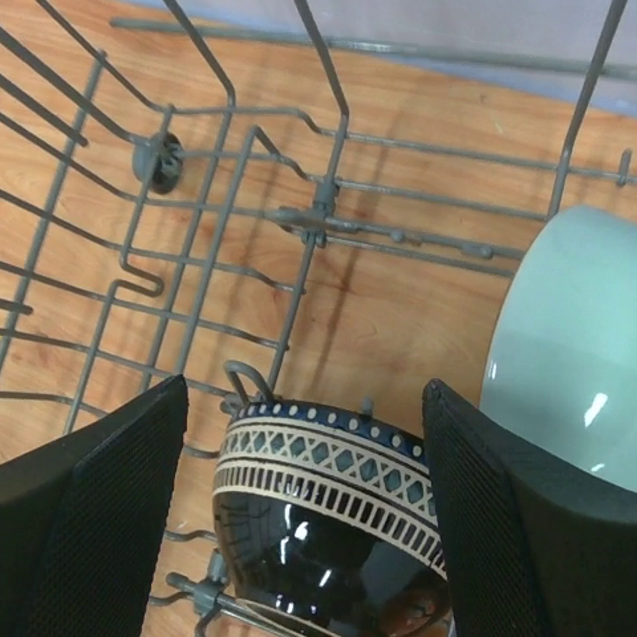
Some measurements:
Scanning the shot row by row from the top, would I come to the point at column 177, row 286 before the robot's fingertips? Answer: Yes.
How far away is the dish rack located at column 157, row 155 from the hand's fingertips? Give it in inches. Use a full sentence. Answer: From the fingertips, the distance to the dish rack located at column 157, row 155 comes to 8.5 inches.
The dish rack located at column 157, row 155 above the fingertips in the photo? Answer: Yes.
